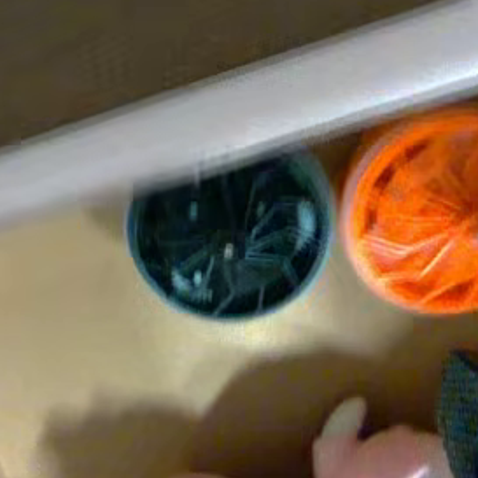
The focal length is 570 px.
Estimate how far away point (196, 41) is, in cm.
15.4
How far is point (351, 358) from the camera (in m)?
0.171
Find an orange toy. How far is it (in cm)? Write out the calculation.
Location: (452, 203)
Edges: (428, 114), (477, 309)
Size in pixels = sqrt((477 - 428)**2 + (309 - 114)**2) = 201 px
Physical size ~ 5.1 cm
Distance = focal length * physical size / size in pixels = 570 * 5.1 / 201 = 14.5 cm
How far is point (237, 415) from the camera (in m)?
0.178
